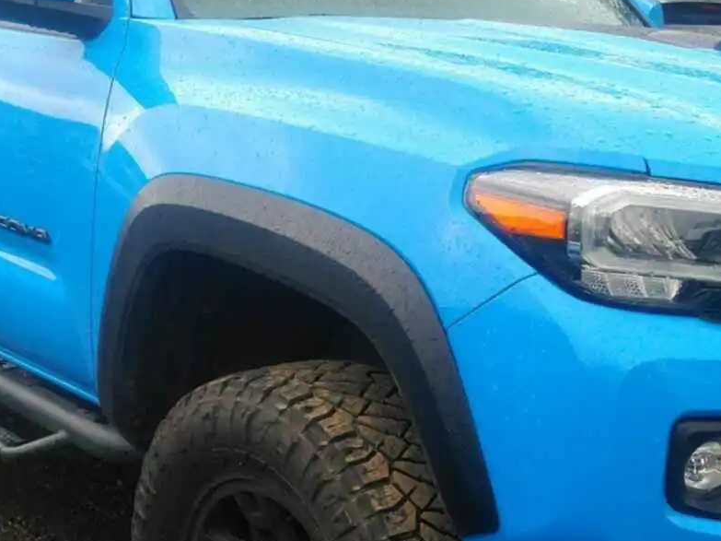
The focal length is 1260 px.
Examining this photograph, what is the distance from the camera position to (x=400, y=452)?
80.5 inches

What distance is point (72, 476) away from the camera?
13.6 feet

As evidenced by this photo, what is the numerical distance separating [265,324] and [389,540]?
30.7 inches

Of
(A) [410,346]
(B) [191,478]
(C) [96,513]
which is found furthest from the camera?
(C) [96,513]

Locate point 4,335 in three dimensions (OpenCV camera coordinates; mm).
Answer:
(-858, 160, 3077)

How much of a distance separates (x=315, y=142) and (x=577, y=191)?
515 millimetres

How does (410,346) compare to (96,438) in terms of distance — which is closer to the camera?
(410,346)

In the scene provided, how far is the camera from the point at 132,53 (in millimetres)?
2586

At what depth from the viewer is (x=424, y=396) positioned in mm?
1922

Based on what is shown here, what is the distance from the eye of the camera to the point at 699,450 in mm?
1787

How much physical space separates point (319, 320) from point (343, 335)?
57 millimetres

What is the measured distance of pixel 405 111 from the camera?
2059mm

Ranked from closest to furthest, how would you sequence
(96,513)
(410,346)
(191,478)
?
(410,346) → (191,478) → (96,513)

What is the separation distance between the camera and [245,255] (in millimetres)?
2218

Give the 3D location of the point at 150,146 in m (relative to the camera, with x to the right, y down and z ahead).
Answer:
(-0.40, -0.24, 2.45)

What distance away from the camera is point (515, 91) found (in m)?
2.00

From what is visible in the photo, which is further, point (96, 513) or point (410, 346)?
point (96, 513)

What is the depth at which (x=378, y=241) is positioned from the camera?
1.99 metres

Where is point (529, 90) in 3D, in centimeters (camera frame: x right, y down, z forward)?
(27, -28, 200)

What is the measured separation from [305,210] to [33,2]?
104 cm

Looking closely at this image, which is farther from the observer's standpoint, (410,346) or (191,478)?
(191,478)

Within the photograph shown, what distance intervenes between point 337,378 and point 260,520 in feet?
0.97

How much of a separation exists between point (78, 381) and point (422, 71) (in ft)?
3.85
